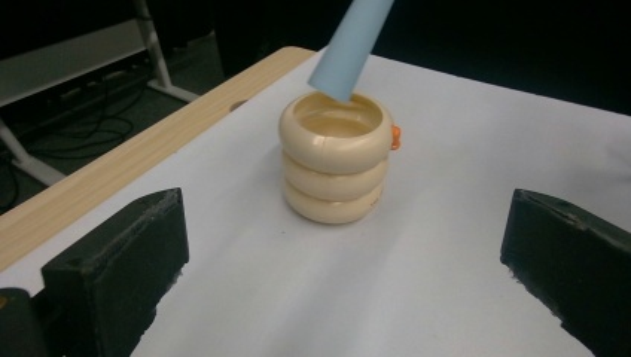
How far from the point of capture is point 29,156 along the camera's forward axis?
1329 millimetres

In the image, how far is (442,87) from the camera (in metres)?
0.536

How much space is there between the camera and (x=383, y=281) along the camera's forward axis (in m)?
0.276

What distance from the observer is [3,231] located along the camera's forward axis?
329 mm

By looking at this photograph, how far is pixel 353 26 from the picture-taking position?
8.01 inches

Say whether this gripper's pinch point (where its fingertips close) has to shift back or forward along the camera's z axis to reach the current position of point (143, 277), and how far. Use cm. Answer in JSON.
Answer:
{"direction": "back", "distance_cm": 4.7}

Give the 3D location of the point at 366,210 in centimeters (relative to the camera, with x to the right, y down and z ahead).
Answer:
(5.0, 3.1, 31.4)

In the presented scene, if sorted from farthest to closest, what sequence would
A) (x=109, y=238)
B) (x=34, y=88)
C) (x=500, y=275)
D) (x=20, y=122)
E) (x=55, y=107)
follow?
1. (x=55, y=107)
2. (x=20, y=122)
3. (x=34, y=88)
4. (x=500, y=275)
5. (x=109, y=238)

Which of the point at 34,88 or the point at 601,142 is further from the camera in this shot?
the point at 34,88

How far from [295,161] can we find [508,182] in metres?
0.259

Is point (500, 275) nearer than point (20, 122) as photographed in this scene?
Yes

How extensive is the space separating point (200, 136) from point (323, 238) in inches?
8.77

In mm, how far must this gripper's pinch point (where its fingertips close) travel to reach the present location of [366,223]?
216

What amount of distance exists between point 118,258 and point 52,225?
368 millimetres

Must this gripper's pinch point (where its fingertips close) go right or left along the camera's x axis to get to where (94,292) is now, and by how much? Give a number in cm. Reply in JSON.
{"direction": "left", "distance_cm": 4.6}

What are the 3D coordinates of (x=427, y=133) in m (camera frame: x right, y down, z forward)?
(0.153, -0.062, 0.439)

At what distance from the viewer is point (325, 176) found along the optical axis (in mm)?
274

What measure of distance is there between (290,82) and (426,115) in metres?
0.221

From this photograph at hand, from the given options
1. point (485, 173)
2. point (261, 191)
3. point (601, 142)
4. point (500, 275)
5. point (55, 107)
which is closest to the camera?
point (500, 275)

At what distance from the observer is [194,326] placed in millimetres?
245

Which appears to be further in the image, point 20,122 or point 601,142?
point 20,122

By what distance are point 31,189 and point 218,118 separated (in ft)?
4.076

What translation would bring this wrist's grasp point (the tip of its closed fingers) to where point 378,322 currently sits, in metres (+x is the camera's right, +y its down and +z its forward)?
(0.040, 0.105, 0.138)

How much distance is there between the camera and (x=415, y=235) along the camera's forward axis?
313 mm

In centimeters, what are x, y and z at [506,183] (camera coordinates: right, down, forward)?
(22.0, 0.6, 37.0)

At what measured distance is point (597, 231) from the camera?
2.53 inches

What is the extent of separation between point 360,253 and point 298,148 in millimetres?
114
